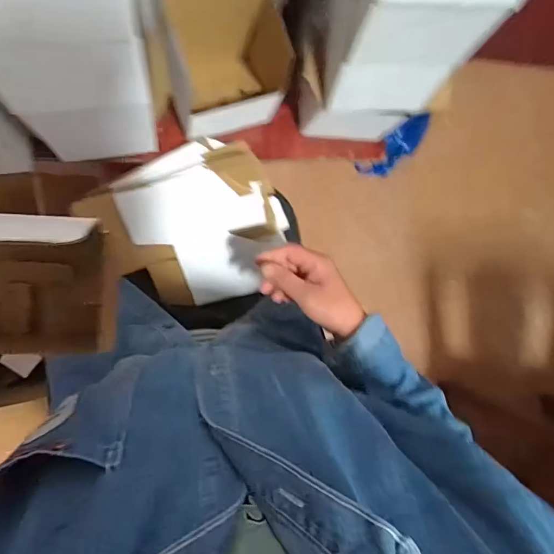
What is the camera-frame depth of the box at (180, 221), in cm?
55.9
